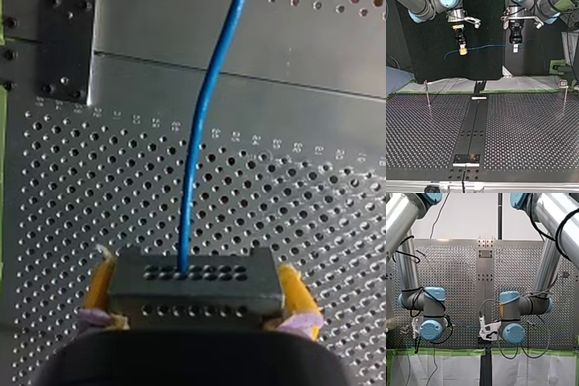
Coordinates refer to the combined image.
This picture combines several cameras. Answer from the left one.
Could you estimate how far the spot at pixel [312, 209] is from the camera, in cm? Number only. 48.0
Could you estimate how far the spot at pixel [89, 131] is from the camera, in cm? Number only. 48.8
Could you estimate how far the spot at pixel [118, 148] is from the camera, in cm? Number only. 48.9
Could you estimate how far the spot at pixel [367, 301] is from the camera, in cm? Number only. 50.0
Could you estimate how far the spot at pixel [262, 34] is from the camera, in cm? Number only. 44.3
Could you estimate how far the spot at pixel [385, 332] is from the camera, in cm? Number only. 50.5
